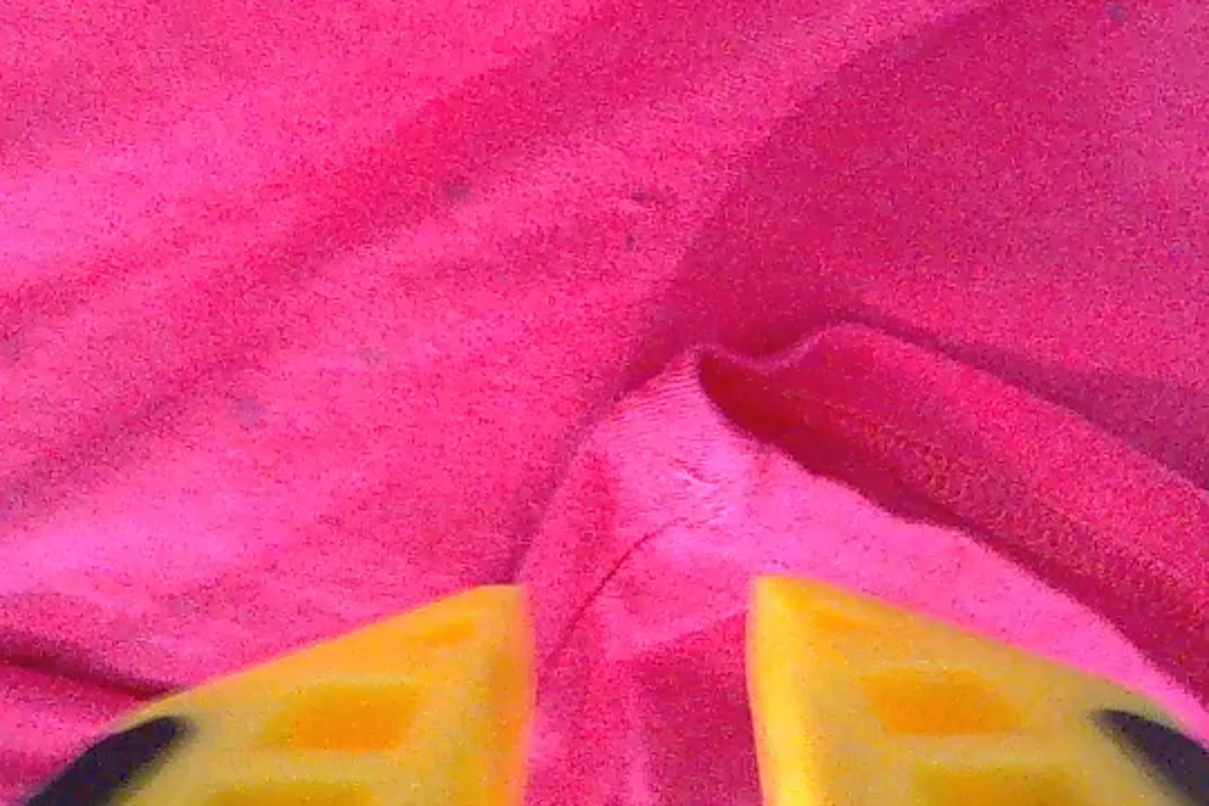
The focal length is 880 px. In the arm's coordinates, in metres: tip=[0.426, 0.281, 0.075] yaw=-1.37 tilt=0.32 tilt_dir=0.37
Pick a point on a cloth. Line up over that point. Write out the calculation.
Cloth: at (625, 184)
Going straight down, the gripper lands at: (656, 465)
Error right in the image ~ -0.004 m
Error up in the image ~ 0.046 m
Image right, in the arm's axes = (cos(yaw), sin(yaw)) = (cos(-1.37), sin(-1.37)) = (0.199, -0.980)
Image up, in the arm's axes = (-sin(yaw), cos(yaw)) = (0.980, 0.199)
Move = error right * image right + error up * image up = -0.004 * (0.199, -0.980) + 0.046 * (0.980, 0.199) = (0.044, 0.013) m
New position = tip + move = (0.426, 0.281) + (0.044, 0.013) = (0.470, 0.294) m
Distance to move = sqrt(0.044**2 + 0.013**2) = 0.046 m
Lined up before the move (within 0.02 m)? 0.046 >= 0.02, so no
